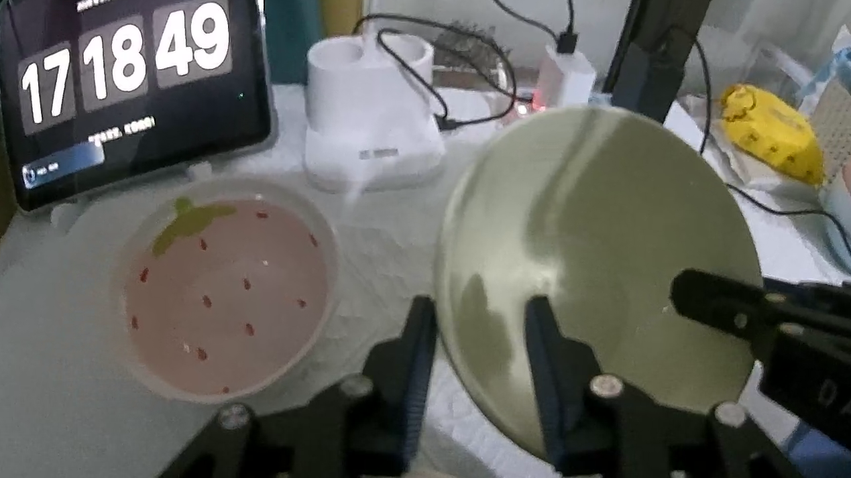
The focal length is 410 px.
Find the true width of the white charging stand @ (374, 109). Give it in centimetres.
I'd put it at 9.9 centimetres.

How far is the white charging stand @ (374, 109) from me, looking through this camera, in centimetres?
About 28.2 centimetres.

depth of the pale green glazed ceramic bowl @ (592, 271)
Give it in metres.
It's 0.174 metres away.

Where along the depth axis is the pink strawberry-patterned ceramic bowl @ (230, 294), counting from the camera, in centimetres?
The camera is 19.7 centimetres from the pink strawberry-patterned ceramic bowl @ (230, 294).

